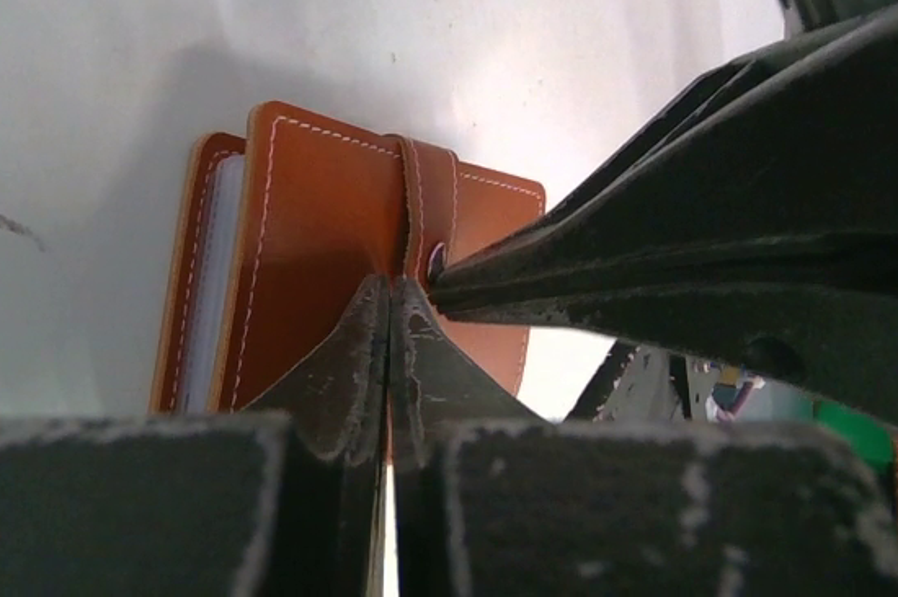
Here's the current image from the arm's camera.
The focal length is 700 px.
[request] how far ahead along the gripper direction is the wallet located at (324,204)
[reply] 6 mm
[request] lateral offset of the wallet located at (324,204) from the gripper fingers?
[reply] Left 12 mm
